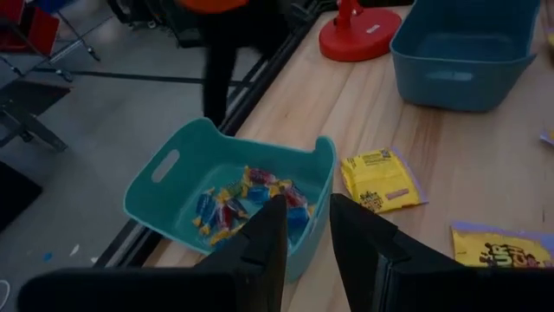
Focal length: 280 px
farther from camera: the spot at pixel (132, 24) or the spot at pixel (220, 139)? the spot at pixel (132, 24)
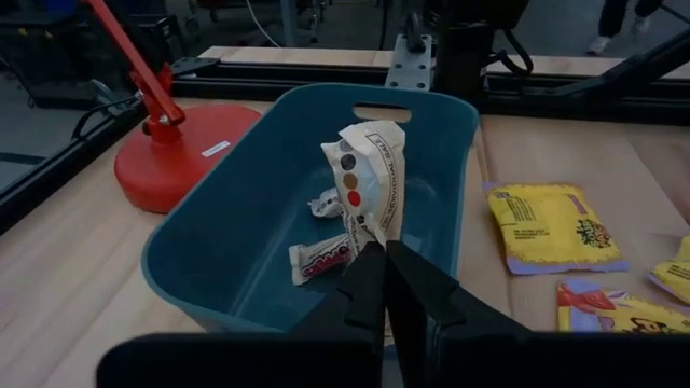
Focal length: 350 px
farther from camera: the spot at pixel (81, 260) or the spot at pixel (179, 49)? the spot at pixel (179, 49)
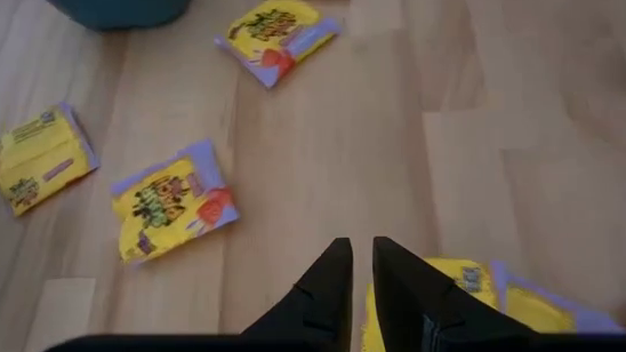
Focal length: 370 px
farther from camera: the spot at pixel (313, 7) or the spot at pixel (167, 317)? the spot at pixel (313, 7)
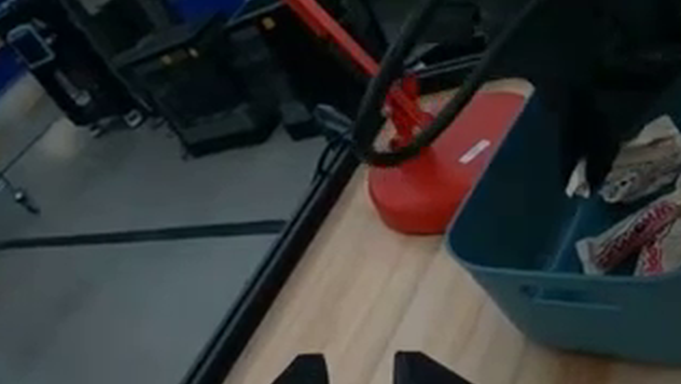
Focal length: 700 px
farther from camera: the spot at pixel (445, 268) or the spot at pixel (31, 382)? the spot at pixel (31, 382)
